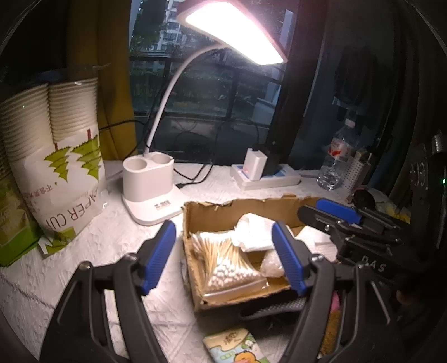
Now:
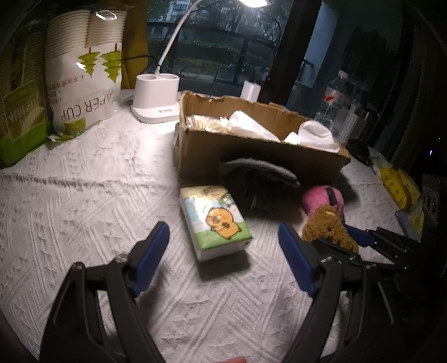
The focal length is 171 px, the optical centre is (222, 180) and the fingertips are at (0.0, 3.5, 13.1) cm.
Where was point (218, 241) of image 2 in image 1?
out of view
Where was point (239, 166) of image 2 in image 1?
[259, 317]
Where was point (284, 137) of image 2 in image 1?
[297, 230]
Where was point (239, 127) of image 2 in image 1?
[253, 248]
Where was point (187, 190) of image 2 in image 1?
[211, 340]
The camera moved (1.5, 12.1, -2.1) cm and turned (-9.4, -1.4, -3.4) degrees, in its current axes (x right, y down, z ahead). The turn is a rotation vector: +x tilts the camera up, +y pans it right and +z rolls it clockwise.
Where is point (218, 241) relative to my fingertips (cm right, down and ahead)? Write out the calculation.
In image 1: out of view, so can't triangulate
Depth: about 12.0 cm
Right of the camera: about -0.3 cm
Down from the camera: about 4.5 cm
From the fingertips = (right, down, depth) - fingertips = (-0.3, 4.5, 12.0) - (0.0, 3.5, 13.1) = (-0.3, 1.0, -1.1) cm
Between the fingers? yes
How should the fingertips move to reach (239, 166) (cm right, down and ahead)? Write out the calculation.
In image 1: (259, 317)
Lens distortion: too large to triangulate
Depth: about 15.8 cm
Right of the camera = (x - centre x) * depth / focal length = (239 - 222) * 15.8 / 171 = 1.6 cm
Down from the camera = (y - centre y) * depth / focal length = (166 - 180) * 15.8 / 171 = -1.3 cm
From the fingertips = (right, down, depth) - fingertips = (1.6, -1.3, 15.8) - (0.0, 3.5, 13.1) = (1.6, -4.8, 2.7) cm
Between the fingers? no
